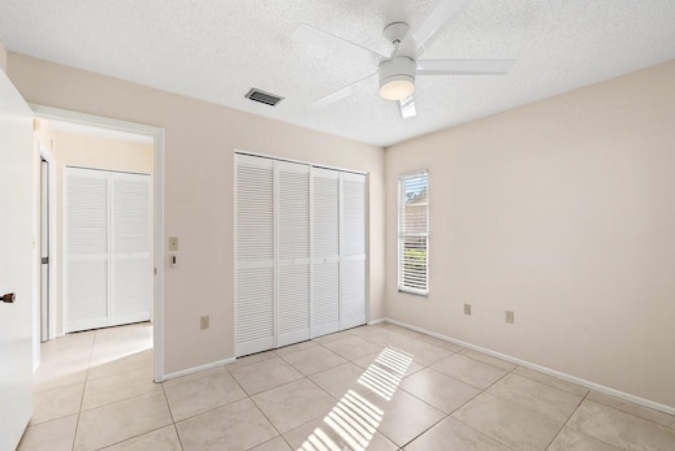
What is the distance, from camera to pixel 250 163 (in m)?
3.10

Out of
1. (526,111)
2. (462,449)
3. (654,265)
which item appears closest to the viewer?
(462,449)

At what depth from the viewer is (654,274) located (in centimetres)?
223

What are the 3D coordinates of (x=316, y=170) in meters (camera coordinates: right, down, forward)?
(-0.27, -0.67, 3.64)

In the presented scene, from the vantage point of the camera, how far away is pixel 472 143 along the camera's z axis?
333cm

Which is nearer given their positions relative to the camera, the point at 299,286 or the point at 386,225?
the point at 299,286

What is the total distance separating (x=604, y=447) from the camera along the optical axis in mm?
1773

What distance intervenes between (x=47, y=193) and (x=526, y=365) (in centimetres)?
553

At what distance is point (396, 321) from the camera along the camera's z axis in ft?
13.7

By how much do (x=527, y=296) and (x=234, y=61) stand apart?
3.32m

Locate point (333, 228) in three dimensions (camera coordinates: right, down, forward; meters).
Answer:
(-0.06, 0.04, 3.80)

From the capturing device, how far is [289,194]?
11.1ft

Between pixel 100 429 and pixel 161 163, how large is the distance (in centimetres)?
202

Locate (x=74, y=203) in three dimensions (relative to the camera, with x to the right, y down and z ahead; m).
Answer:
(-3.39, -0.28, 3.69)

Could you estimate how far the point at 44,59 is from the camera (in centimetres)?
211

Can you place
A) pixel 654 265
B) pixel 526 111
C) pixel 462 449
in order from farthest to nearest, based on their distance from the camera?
pixel 526 111 > pixel 654 265 > pixel 462 449

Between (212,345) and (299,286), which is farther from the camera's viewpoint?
(299,286)

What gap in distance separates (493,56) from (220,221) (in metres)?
2.64

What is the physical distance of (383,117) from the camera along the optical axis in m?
3.21

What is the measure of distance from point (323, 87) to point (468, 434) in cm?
281

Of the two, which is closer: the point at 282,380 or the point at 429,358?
the point at 282,380

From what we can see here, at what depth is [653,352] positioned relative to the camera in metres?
2.21

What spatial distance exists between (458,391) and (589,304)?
1349mm
